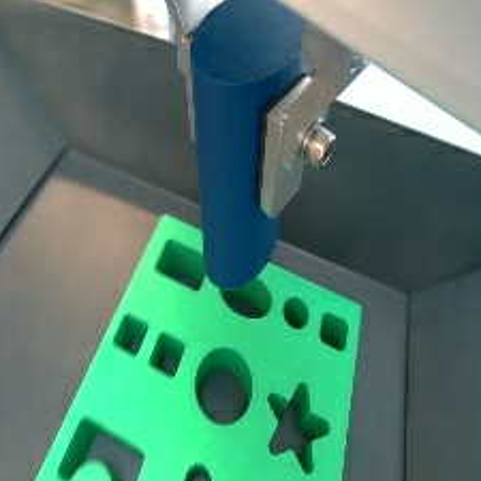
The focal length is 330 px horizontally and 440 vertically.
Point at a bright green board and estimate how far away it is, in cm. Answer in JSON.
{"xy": [285, 336], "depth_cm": 32.7}
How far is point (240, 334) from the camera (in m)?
0.326
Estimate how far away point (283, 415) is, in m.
0.334
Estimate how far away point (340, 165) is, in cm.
36.7
